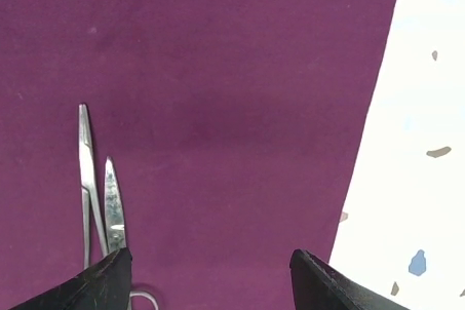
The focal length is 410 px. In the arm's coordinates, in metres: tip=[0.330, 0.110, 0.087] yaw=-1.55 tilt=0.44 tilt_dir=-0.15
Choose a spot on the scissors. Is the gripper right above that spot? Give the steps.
Scissors: at (111, 230)
Where the gripper would land: (200, 182)
Gap right in the picture ≈ -0.052 m
Gap up in the picture ≈ -0.028 m
Picture right, in the arm's axes = (cos(yaw), sin(yaw)) = (cos(-1.55), sin(-1.55)) = (0.021, -1.000)
Picture up, in the arm's axes = (-sin(yaw), cos(yaw)) = (1.000, 0.021)
Move = gap right * picture right + gap up * picture up = -0.052 * (0.021, -1.000) + (-0.028) * (1.000, 0.021) = (-0.029, 0.051) m
Goal = tip + move = (0.330, 0.110) + (-0.029, 0.051) = (0.301, 0.161) m
Length of the move = sqrt((-0.029)^2 + 0.051^2) = 0.059 m
Lined up (within 0.02 m)? 0.059 >= 0.02, so no
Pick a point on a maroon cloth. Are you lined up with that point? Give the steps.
Maroon cloth: at (223, 73)
Where the gripper would land: (200, 182)
Gap right in the picture ≈ 0.011 m
Gap up in the picture ≈ 0.057 m
Picture right, in the arm's axes = (cos(yaw), sin(yaw)) = (cos(-1.55), sin(-1.55)) = (0.021, -1.000)
Picture up, in the arm's axes = (-sin(yaw), cos(yaw)) = (1.000, 0.021)
Move = gap right * picture right + gap up * picture up = 0.011 * (0.021, -1.000) + 0.057 * (1.000, 0.021) = (0.057, -0.010) m
Goal = tip + move = (0.330, 0.110) + (0.057, -0.010) = (0.387, 0.100) m
Length of the move = sqrt(0.057^2 + (-0.010)^2) = 0.058 m
Lined up (within 0.02 m)? 0.058 >= 0.02, so no
